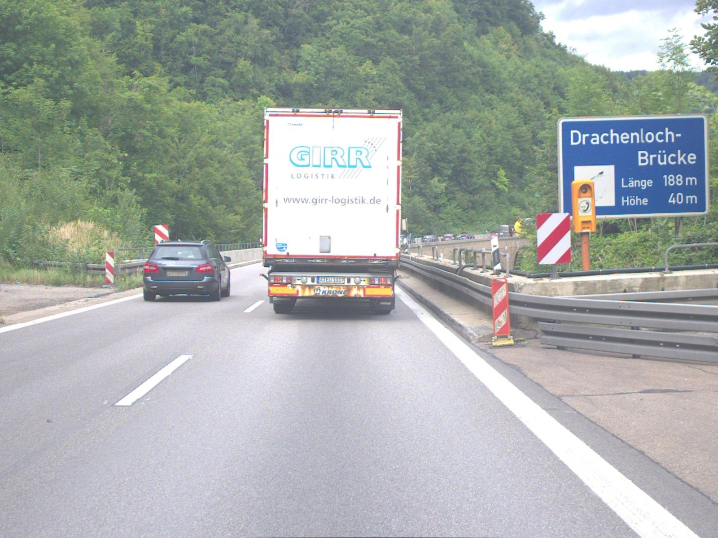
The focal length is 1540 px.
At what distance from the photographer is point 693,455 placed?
10.8m

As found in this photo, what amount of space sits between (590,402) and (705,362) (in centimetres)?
414

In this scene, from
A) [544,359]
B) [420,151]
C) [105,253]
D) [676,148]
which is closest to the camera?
[544,359]

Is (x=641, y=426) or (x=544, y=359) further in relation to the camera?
(x=544, y=359)

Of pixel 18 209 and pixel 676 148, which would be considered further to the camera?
pixel 18 209

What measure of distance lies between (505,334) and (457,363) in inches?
157

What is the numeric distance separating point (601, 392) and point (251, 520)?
7.75m

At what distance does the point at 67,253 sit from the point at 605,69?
2011 cm

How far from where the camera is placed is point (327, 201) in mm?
27547

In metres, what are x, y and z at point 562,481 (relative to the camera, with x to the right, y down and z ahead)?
(1.28, 1.33, 9.65)

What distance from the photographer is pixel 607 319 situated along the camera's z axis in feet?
65.0

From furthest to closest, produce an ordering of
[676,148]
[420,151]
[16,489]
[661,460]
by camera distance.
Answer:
[676,148] > [420,151] > [661,460] > [16,489]

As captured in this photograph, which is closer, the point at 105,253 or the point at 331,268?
the point at 331,268

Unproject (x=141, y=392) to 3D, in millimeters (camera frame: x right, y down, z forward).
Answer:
(-2113, 1190, 14920)

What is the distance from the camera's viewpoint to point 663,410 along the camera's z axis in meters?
13.7

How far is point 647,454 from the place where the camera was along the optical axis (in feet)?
36.3

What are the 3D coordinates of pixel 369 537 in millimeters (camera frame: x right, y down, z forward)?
(55, 1366, 7859)

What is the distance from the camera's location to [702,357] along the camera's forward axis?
708 inches

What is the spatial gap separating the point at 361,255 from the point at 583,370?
10.2 metres

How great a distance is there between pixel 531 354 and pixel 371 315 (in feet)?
31.1

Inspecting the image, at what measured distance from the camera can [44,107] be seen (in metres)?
75.7

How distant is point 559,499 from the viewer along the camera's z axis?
9.03 m

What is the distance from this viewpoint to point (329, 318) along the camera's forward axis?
92.2 ft
